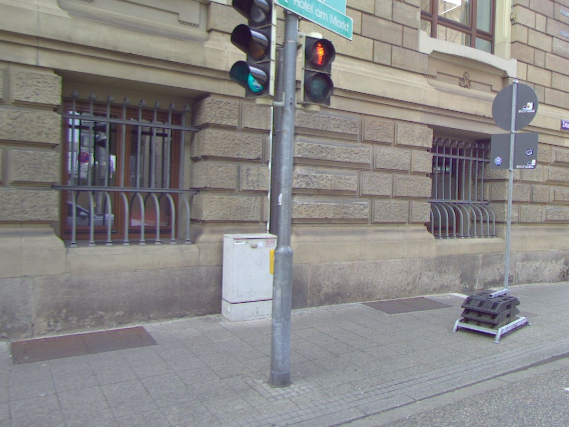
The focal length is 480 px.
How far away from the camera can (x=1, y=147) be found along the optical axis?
16.3ft

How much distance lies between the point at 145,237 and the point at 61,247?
1109 millimetres

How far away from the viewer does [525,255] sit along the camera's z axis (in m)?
9.01

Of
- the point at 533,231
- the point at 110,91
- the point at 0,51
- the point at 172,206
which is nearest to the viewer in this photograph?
the point at 0,51

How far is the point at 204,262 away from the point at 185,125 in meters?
1.73

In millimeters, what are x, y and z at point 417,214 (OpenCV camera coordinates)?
(2162, 19, 7616)

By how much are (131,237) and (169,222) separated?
1.54 ft

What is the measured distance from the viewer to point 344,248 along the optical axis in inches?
267

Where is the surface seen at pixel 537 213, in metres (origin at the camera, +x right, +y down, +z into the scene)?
(5.11, 0.01, 9.33)

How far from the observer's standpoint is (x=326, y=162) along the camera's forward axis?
6.70m

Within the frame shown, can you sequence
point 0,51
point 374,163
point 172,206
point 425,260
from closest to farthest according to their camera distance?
point 0,51 → point 172,206 → point 374,163 → point 425,260

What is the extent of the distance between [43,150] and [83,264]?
121 centimetres

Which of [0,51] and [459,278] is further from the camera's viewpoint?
[459,278]

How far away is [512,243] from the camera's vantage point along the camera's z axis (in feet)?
28.9

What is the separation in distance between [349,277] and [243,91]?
3725 millimetres

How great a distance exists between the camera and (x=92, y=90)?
5828 mm

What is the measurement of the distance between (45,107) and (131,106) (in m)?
1.28

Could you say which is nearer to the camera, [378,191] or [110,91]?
[110,91]

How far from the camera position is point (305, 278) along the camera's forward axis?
6496mm

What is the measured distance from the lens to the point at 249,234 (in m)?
5.82

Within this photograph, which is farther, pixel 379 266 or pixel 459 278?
pixel 459 278

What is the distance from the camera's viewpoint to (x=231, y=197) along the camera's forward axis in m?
6.18

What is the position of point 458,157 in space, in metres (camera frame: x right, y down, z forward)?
(3.52, -1.08, 9.43)
